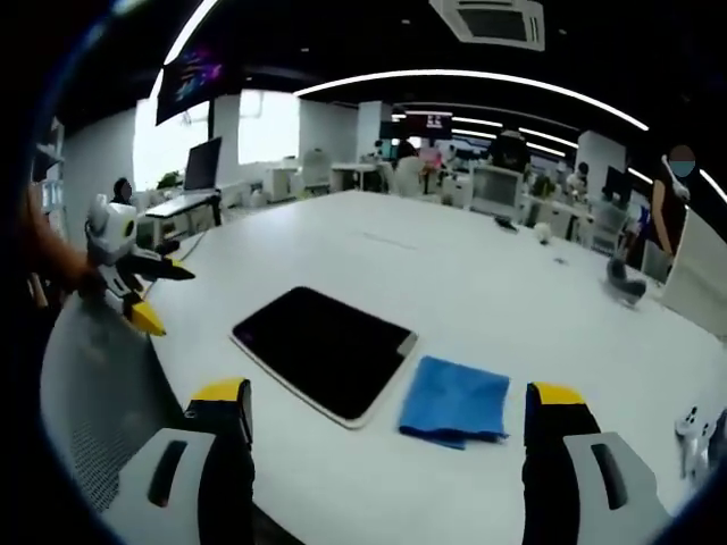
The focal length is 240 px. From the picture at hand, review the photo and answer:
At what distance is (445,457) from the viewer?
17.3cm

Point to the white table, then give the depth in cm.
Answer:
(489, 284), 45.9 cm

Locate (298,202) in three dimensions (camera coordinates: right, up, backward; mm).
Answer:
(-378, 354, -1041)

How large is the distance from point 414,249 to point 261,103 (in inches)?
221.63

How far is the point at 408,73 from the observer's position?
307.4cm

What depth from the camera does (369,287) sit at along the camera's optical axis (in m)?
0.428

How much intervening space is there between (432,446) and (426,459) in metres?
0.015

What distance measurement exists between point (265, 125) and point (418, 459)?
5.898 m

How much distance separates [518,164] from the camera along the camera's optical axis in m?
1.822

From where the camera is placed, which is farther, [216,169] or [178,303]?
[216,169]

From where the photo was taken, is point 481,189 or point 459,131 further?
point 459,131

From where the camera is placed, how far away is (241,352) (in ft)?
0.886

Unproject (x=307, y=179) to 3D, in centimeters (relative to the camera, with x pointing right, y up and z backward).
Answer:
(-111.7, 153.3, -340.5)

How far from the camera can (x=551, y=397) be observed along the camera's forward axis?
0.238ft

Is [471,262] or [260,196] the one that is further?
[260,196]

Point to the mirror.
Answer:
[324,350]

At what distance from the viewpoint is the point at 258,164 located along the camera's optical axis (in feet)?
14.307

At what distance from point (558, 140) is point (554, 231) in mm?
4340

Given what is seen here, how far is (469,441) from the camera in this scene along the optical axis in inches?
7.32
